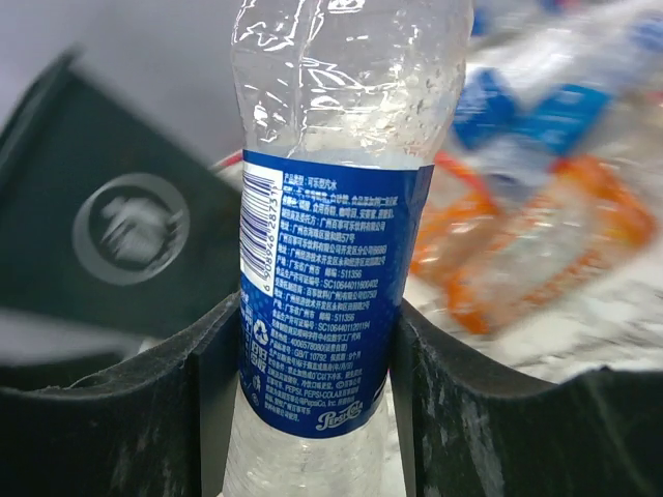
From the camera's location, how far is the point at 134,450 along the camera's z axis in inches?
2.56

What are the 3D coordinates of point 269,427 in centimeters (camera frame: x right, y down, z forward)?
(-1.8, 4.9, 11.2)

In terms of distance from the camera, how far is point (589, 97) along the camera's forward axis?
0.357 m

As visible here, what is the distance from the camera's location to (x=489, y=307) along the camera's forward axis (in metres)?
0.342

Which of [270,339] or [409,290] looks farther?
[409,290]

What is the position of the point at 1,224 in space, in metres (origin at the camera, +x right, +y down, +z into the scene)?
(-0.343, -0.028, 0.413)

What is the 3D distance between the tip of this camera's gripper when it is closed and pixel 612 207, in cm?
28.6

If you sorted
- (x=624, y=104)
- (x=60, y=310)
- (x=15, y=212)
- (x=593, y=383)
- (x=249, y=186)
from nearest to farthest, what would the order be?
(x=593, y=383) → (x=249, y=186) → (x=624, y=104) → (x=15, y=212) → (x=60, y=310)

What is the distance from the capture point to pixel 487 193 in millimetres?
384

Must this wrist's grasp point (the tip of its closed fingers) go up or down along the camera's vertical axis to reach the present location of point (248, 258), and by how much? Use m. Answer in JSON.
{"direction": "up", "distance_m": 0.018}

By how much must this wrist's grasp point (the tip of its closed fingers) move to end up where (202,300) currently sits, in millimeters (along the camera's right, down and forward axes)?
(-192, 54, 457)

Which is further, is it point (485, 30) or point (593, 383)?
point (485, 30)

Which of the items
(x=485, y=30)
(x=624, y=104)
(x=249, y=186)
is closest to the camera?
(x=249, y=186)

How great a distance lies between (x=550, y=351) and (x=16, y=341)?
80.1 cm

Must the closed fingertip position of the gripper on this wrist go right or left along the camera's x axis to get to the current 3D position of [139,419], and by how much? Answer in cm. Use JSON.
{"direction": "left", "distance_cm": 2.6}

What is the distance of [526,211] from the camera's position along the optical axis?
349 mm

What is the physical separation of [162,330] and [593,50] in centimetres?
62.0

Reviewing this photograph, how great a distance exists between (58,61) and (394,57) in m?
0.524

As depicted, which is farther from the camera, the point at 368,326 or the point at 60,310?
the point at 60,310

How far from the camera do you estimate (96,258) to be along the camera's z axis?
0.486 m

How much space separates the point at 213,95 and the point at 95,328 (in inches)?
17.68

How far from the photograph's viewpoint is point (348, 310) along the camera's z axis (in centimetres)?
9.9

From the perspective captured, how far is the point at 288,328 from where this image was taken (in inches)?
4.01

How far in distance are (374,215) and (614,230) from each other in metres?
0.309

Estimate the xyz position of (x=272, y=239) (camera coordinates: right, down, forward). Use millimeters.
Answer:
(-15, -3, 98)

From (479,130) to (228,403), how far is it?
40.8cm

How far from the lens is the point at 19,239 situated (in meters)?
0.426
